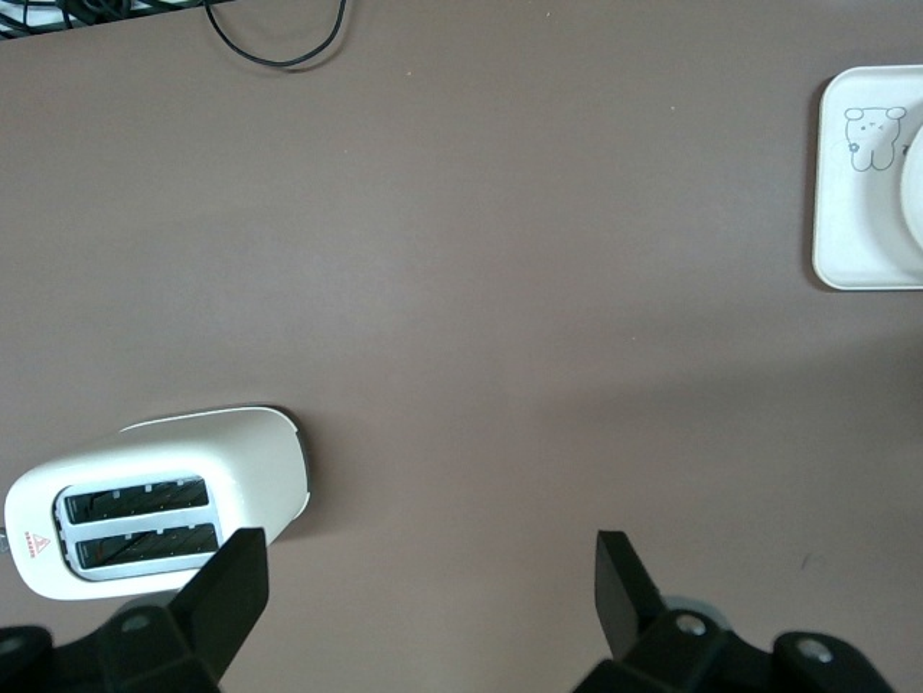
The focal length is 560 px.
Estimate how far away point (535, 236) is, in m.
0.594
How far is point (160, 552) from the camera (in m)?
0.510
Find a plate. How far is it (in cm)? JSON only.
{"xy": [867, 208], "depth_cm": 57.4}
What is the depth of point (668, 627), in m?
0.105
